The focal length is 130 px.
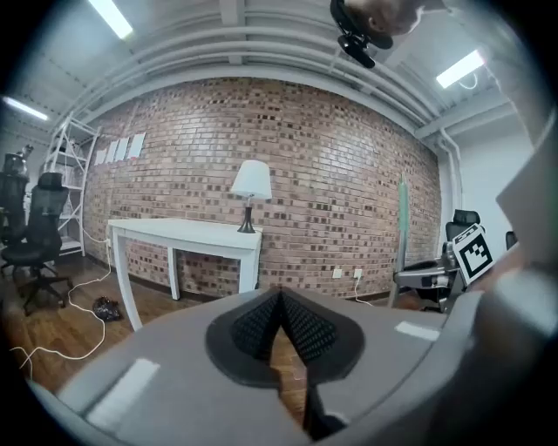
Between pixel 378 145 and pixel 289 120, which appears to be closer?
pixel 289 120

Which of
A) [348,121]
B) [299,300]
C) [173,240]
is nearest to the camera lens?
[299,300]

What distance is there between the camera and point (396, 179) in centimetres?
120.9

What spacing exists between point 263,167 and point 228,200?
0.531 metres

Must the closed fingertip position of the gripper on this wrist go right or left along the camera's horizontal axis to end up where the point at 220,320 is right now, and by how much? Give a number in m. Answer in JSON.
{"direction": "left", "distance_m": 0.038}

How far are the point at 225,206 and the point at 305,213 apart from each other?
0.669 metres

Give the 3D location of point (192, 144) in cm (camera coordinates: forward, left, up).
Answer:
(96.3, 77.6, 71.2)

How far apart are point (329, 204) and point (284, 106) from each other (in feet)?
3.446

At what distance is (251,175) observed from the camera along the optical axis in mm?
588

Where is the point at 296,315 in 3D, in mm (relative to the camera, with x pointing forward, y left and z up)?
(80, -13, -66)

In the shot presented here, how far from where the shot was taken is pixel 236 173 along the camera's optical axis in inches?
40.26

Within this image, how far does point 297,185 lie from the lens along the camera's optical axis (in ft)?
3.549

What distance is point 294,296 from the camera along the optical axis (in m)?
0.091

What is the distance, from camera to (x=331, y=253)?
3.737 feet

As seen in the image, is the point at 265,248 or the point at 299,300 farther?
the point at 265,248

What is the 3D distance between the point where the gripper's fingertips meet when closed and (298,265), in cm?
106.3

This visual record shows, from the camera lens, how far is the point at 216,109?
967 mm

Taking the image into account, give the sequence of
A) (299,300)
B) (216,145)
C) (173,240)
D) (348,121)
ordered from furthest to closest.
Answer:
(348,121)
(216,145)
(173,240)
(299,300)

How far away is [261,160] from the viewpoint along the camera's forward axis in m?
1.040

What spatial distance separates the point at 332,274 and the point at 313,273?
0.203m

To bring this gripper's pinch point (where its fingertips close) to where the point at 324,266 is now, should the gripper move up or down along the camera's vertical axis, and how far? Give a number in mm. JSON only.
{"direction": "down", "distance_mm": 357}

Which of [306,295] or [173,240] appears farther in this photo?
[173,240]

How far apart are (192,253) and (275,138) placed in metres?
1.236

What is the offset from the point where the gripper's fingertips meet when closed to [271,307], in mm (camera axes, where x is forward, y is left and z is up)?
(-19, 13, -13)

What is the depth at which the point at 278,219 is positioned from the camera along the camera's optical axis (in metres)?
1.075

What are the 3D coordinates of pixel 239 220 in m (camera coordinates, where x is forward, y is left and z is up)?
(1.041, 0.313, 0.013)

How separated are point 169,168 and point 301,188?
1.211 m
